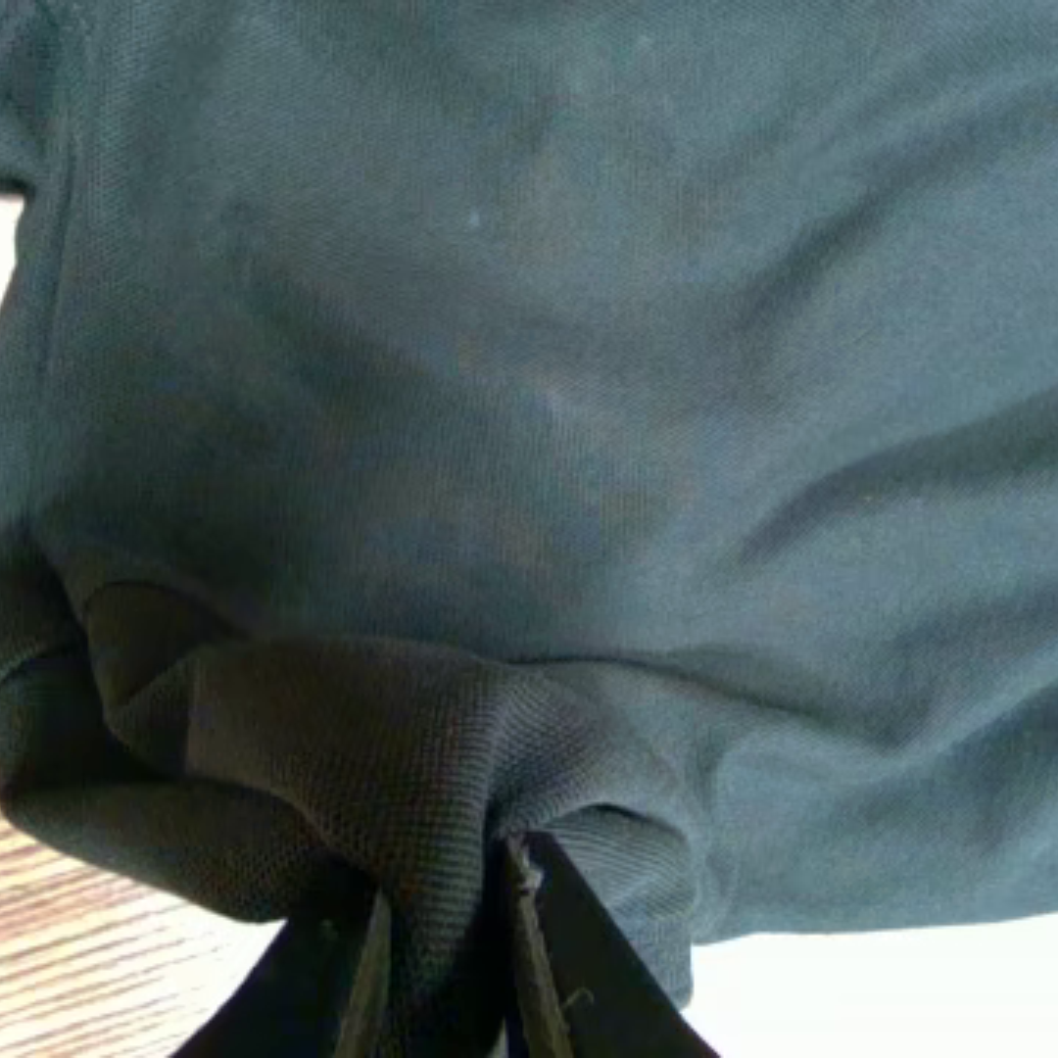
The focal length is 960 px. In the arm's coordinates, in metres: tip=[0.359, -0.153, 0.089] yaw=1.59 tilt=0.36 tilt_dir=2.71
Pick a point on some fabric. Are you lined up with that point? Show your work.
Fabric: at (677, 442)
Spot straight below the gripper: (452, 868)
Error right in the image ≈ 0.059 m
Error up in the image ≈ 0.039 m
Image right, in the arm's axes = (cos(yaw), sin(yaw)) = (cos(1.59), sin(1.59)) = (-0.019, 1.000)
Image up, in the arm's axes = (-sin(yaw), cos(yaw)) = (-1.000, -0.019)
Move = error right × image right + error up × image up = 0.059 × (-0.019, 1.000) + 0.039 × (-1.000, -0.019) = (-0.040, 0.058) m
Goal = tip + move = (0.359, -0.153) + (-0.040, 0.058) = (0.319, -0.095) m
Length of the move = √((-0.040)² + 0.058²) = 0.070 m
Lined up (within 0.02 m)? 0.070 ≥ 0.02, so no
